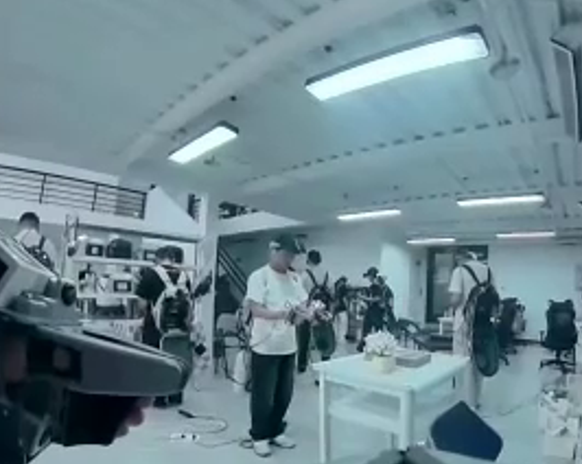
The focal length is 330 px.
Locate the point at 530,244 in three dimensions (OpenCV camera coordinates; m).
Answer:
(3.184, 0.058, 3.678)

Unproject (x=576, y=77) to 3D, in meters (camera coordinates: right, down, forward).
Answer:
(1.601, -1.042, 1.452)

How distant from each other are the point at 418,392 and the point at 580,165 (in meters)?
3.554

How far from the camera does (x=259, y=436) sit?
211.0 centimetres

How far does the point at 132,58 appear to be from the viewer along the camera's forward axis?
104.57 inches

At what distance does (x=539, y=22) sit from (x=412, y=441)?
244.2 centimetres

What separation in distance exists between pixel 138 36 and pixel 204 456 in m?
2.959

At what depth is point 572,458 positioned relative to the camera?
1.288 m

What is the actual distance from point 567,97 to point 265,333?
262.7 cm

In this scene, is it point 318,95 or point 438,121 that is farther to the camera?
point 438,121

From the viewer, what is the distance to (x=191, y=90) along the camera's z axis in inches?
121.05

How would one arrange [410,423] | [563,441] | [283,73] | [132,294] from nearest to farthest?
[410,423], [563,441], [283,73], [132,294]

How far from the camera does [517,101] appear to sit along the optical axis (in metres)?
2.271

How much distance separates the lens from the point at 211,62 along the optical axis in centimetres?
265.8

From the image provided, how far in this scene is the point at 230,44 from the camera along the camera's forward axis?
95.57 inches

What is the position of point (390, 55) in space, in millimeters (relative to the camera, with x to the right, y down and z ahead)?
(486, -988, 1707)

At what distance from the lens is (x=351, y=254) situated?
4.308 m

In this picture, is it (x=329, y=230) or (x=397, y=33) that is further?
(x=329, y=230)

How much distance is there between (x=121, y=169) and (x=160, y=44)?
2.455m

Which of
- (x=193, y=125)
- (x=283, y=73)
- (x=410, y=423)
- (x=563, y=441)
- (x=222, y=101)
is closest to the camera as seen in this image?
(x=410, y=423)

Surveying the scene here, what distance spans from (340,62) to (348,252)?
2520 mm

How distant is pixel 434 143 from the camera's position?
3.147 m

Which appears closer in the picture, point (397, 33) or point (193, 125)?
point (397, 33)
